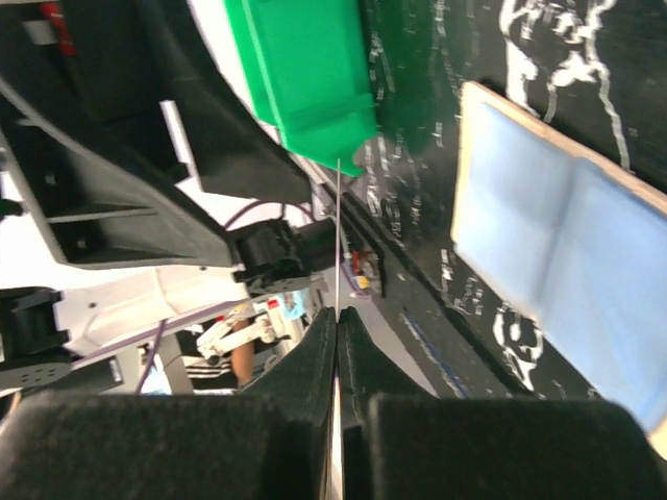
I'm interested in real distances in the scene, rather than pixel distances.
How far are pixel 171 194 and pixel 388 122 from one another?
0.21 metres

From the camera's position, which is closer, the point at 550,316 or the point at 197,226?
the point at 197,226

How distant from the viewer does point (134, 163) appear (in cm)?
17.1

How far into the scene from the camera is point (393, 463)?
0.099ft

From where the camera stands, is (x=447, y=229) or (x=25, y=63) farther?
(x=447, y=229)

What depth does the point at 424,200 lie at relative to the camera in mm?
328

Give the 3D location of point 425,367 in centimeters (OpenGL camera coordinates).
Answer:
(9.4, -11.9, -45.6)

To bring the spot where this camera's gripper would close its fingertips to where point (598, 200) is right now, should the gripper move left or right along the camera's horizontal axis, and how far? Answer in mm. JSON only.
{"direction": "right", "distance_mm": 96}

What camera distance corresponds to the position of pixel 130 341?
497 millimetres

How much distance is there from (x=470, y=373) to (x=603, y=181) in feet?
0.78

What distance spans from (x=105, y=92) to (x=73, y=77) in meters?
0.01

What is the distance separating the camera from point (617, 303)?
169 mm

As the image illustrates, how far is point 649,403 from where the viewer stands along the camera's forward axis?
0.17m

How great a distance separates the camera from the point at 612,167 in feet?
0.52

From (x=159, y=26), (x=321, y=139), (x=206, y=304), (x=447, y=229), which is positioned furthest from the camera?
(x=206, y=304)

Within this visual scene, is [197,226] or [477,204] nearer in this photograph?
[197,226]

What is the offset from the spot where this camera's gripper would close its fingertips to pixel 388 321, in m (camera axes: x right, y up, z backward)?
(0.065, -0.066, -0.395)

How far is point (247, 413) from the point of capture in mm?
33

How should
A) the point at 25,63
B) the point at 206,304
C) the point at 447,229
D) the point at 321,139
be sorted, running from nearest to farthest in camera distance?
the point at 25,63 < the point at 447,229 < the point at 321,139 < the point at 206,304

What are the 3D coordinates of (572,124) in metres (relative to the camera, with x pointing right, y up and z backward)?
(0.092, 0.048, -0.171)

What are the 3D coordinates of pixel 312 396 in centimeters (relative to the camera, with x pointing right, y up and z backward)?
(-0.4, -2.4, -7.5)

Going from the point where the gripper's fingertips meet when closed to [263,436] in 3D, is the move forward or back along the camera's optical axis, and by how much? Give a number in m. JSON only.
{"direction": "back", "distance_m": 0.116}

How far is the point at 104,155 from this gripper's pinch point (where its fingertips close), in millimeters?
103

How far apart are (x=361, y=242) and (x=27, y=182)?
0.38m

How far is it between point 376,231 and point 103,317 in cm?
29.7

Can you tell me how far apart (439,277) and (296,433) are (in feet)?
1.06

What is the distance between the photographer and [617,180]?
15.5 centimetres
